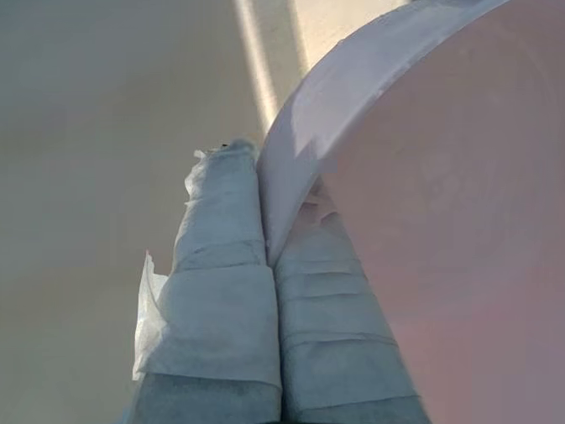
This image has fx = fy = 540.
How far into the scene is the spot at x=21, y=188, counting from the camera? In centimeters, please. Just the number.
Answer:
44.4
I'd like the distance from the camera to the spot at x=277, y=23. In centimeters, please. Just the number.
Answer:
49.0
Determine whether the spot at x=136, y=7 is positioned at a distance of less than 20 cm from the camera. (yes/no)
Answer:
No
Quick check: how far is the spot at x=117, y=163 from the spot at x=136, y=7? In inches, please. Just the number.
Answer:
5.4
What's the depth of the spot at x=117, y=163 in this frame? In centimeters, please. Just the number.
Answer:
48.0
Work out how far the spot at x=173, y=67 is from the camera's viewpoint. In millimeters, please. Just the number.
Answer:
484
